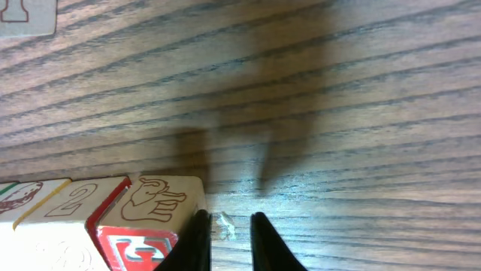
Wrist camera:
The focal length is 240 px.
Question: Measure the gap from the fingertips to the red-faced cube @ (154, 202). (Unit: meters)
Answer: 0.033

